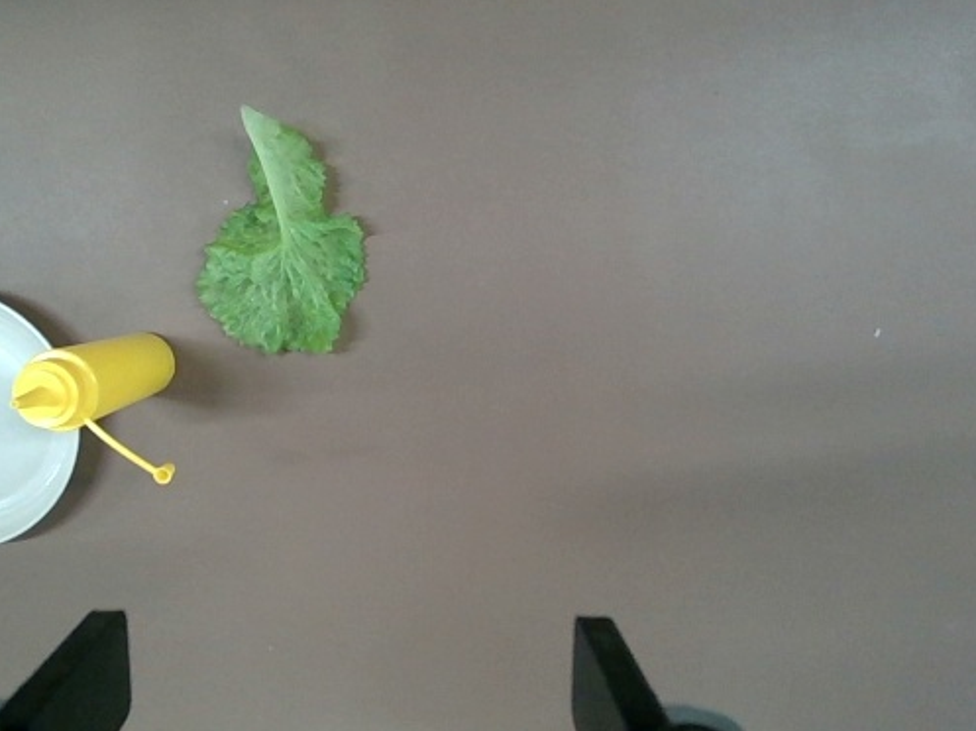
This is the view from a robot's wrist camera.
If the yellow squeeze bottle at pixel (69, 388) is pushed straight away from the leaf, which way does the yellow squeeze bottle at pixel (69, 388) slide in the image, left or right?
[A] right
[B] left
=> [B]
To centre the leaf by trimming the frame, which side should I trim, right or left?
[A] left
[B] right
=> [B]
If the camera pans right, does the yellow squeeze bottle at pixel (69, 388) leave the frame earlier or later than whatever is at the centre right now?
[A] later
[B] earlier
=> [B]
